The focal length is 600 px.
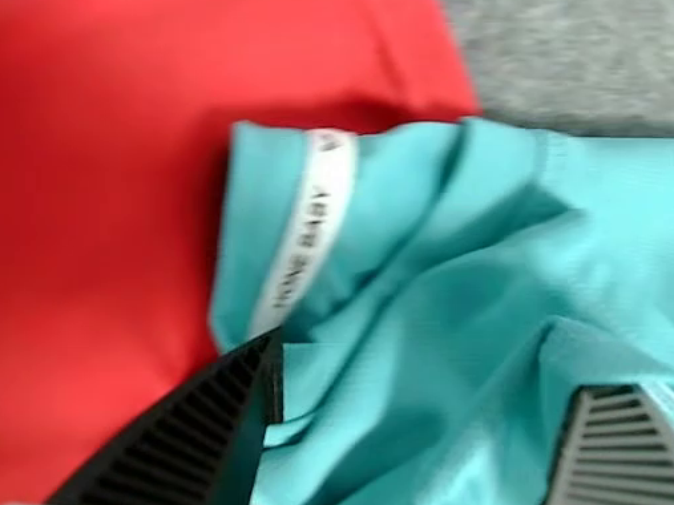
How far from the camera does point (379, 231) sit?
145mm

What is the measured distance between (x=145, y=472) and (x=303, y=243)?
0.066m

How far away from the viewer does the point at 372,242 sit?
0.478 feet

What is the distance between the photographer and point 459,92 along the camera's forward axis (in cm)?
15.7

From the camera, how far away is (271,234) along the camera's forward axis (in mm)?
139

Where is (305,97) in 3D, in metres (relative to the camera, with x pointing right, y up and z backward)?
(-0.008, 0.039, -0.152)

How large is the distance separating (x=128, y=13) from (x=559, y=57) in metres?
0.108

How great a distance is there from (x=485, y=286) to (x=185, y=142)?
0.080m

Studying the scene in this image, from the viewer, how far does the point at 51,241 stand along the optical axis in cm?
14.7

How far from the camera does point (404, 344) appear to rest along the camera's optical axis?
14.6cm

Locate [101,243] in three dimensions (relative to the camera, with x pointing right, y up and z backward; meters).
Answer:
(-0.059, 0.002, -0.149)

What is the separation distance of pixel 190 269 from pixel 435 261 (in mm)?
62

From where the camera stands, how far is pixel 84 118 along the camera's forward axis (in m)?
0.143

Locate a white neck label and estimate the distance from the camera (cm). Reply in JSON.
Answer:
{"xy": [310, 230], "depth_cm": 13.8}

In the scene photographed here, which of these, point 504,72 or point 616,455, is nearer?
point 616,455

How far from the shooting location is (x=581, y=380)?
10.8 centimetres

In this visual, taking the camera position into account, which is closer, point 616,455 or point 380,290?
point 616,455

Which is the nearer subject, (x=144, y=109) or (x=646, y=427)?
(x=646, y=427)
